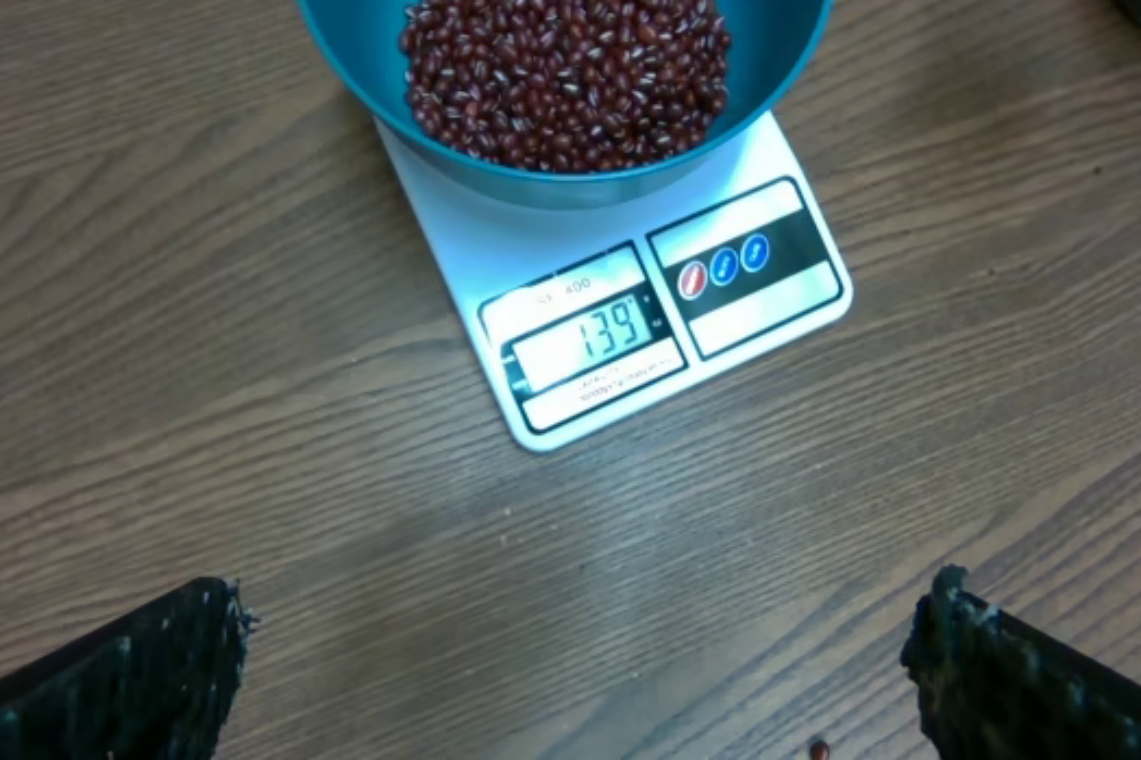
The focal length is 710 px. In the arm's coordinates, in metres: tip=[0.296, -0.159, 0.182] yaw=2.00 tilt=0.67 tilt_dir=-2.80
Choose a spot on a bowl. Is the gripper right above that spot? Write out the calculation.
Bowl: pixel (787, 40)
Going straight down, the gripper lands at: (553, 553)
Offset right in the image ≈ 0.073 m
Offset up in the image ≈ 0.170 m
Image right, in the arm's axes = (cos(yaw), sin(yaw)) = (cos(2.00), sin(2.00)) = (-0.416, 0.909)
Image up, in the arm's axes = (-sin(yaw), cos(yaw)) = (-0.909, -0.416)
Move = offset right · image right + offset up · image up = 0.073 · (-0.416, 0.909) + 0.170 · (-0.909, -0.416) = (-0.185, -0.004) m
Target = tip + move = (0.296, -0.159) + (-0.185, -0.004) = (0.111, -0.163) m
Distance to move = √((-0.185)² + (-0.004)²) = 0.185 m
Lined up (within 0.02 m)? 0.185 ≥ 0.02, so no
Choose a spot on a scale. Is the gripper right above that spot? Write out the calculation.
Scale: pixel (747, 323)
Going straight down, the gripper lands at: (553, 553)
Offset right in the image ≈ 0.077 m
Offset up in the image ≈ 0.090 m
Image right, in the arm's axes = (cos(yaw), sin(yaw)) = (cos(2.00), sin(2.00)) = (-0.416, 0.909)
Image up, in the arm's axes = (-sin(yaw), cos(yaw)) = (-0.909, -0.416)
Move = offset right · image right + offset up · image up = 0.077 · (-0.416, 0.909) + 0.090 · (-0.909, -0.416) = (-0.114, 0.033) m
Target = tip + move = (0.296, -0.159) + (-0.114, 0.033) = (0.182, -0.126) m
Distance to move = √((-0.114)² + 0.033²) = 0.119 m
Lined up (within 0.02 m)? 0.119 ≥ 0.02, so no
